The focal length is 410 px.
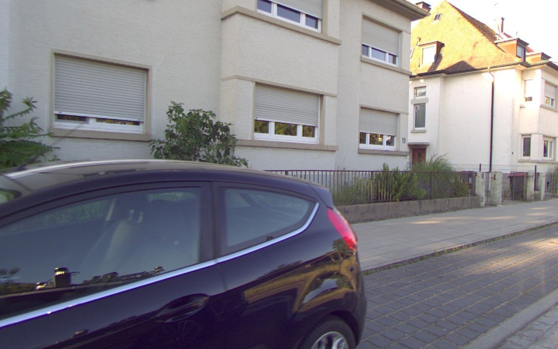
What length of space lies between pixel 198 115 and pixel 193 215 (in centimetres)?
559

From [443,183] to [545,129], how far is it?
1521 centimetres

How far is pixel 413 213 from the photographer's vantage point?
419 inches

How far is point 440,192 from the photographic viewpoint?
1210cm

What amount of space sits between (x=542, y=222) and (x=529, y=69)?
16.3 meters

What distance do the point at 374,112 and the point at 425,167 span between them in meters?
2.62

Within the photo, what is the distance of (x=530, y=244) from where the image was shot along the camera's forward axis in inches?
295

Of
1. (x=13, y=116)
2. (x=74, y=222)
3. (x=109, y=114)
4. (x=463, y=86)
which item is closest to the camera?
(x=74, y=222)

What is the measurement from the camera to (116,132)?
8686mm

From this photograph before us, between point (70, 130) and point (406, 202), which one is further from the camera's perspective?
point (406, 202)

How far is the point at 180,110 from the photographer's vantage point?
8.57 m

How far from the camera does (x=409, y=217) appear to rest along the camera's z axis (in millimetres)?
10048

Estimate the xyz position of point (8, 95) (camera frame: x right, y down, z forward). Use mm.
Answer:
(-4555, -1284, 7133)

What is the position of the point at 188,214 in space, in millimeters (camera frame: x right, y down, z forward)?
(-736, 316, 3390)

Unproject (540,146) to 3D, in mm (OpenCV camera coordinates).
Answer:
(14707, -1518, 22270)

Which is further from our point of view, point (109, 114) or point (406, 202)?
point (406, 202)

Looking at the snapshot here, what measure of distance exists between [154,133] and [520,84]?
2154 cm

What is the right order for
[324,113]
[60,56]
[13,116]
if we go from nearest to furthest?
[13,116] → [60,56] → [324,113]

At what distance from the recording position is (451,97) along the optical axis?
2509 cm

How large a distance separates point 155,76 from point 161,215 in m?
6.71

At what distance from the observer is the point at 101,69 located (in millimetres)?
8621

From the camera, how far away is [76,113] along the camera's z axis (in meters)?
8.36

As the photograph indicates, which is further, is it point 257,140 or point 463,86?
point 463,86
